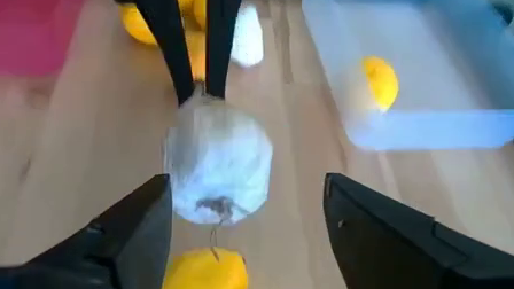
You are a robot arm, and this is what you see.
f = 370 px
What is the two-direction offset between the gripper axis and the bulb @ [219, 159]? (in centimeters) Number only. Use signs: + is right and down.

(-0.7, -0.2)

